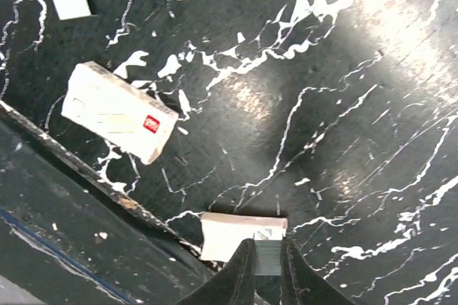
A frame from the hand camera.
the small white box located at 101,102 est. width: 3.1cm.
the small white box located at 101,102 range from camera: 18.2cm.
